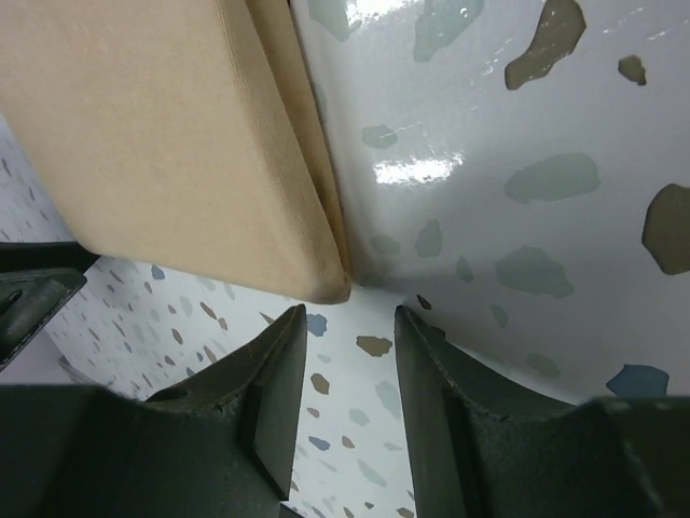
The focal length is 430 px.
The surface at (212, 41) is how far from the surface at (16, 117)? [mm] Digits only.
193
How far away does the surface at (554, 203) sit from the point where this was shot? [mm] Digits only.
100
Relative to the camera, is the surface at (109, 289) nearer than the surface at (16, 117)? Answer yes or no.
No.
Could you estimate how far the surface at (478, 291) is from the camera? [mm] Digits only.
126
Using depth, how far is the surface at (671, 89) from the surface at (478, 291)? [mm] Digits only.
67
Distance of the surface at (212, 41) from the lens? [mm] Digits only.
113
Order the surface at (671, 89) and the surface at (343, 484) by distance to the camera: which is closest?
surface at (671, 89)
